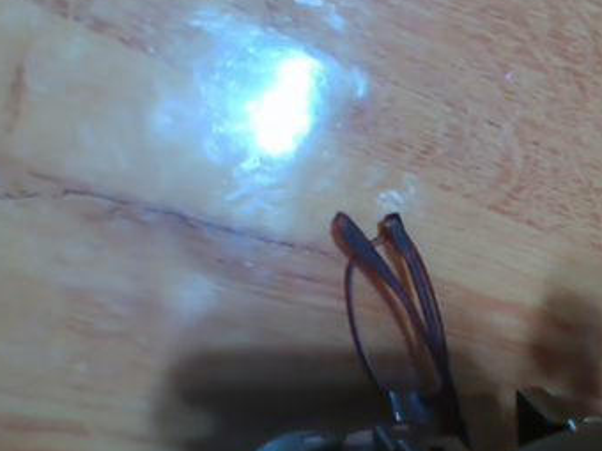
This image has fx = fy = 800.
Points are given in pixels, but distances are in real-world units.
Straight-line distance, point (369, 267) to point (454, 418): 5.4 cm.
Point (144, 405) appears at a camera distance of 23.8 cm.
Point (445, 117) has a depth from the camera of 24.6 cm.
Point (369, 267) has a depth from the camera of 24.3 cm.
The camera is separated from point (578, 198) by 25.0 cm.
The depth of point (454, 418) is 24.6 cm.
The vector from point (489, 444) to point (144, 405) has a length of 10.6 cm.
